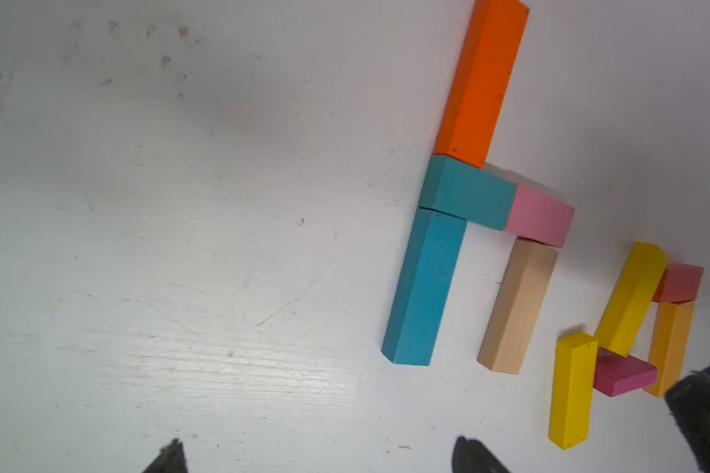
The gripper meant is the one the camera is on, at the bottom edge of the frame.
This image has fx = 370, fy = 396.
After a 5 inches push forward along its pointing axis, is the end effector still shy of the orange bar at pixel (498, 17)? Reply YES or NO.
YES

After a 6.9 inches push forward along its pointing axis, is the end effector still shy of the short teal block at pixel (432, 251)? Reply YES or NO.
NO

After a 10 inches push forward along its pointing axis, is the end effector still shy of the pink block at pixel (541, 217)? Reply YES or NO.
NO

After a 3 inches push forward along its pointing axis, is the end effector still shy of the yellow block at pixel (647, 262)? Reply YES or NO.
YES

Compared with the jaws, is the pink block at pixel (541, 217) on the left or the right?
right

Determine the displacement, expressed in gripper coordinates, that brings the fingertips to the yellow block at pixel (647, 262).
right: 10.3 inches / down: 2.1 inches / forward: 7.9 inches

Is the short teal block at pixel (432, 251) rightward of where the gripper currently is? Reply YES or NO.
YES

